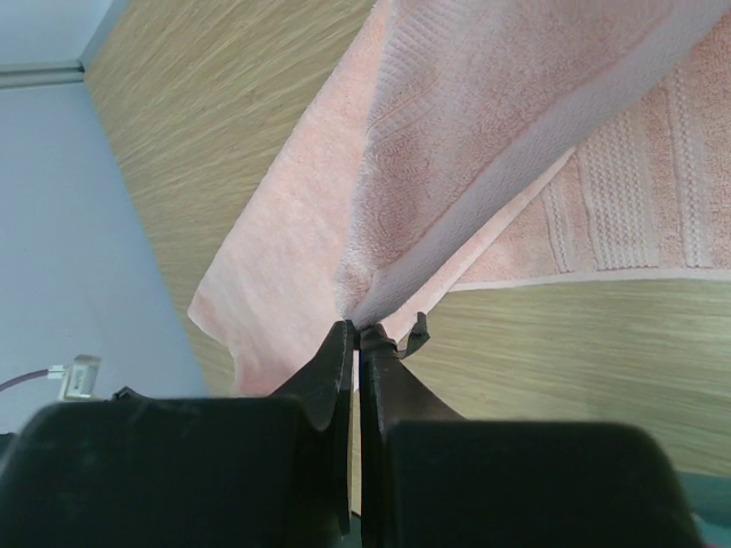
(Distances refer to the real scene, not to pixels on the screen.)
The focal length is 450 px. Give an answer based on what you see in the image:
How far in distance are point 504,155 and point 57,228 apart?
0.835 meters

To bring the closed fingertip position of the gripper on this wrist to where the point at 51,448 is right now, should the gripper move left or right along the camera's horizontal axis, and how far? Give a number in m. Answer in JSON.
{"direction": "left", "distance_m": 0.020}

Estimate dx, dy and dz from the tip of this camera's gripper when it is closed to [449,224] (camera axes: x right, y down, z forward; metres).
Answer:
(0.033, -0.036, 0.015)

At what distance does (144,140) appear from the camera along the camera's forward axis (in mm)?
647

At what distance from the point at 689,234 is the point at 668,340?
0.061m

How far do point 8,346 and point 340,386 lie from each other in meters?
0.874

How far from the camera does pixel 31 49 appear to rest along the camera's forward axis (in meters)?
0.660

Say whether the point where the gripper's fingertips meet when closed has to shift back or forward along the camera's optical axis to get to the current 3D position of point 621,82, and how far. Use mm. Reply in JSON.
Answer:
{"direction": "forward", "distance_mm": 35}

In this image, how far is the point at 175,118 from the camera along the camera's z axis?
547 millimetres

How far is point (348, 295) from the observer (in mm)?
144

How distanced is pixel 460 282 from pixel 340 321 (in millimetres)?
196

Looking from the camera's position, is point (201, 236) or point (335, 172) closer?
point (335, 172)

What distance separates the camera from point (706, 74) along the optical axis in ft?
0.612

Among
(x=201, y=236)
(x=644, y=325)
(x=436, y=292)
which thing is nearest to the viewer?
(x=644, y=325)

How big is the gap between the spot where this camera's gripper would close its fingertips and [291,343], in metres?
0.417

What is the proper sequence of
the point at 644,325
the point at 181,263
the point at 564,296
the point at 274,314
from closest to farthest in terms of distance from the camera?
the point at 644,325 → the point at 564,296 → the point at 274,314 → the point at 181,263

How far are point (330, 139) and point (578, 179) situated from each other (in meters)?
0.189

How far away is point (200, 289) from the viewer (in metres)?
0.699

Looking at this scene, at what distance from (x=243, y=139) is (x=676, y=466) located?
444 millimetres

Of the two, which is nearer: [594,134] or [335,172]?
[594,134]

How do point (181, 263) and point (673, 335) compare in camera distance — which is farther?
point (181, 263)

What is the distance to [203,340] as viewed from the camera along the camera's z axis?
793 mm

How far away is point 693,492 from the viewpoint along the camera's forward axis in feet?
0.837

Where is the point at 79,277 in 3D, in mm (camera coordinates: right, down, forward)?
(-515, 8, 792)

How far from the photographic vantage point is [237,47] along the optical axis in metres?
0.409

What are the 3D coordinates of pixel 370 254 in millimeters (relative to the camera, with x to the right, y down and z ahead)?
(1, -6, 147)

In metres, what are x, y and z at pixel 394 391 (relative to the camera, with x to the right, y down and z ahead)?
(0.005, 0.023, 0.087)
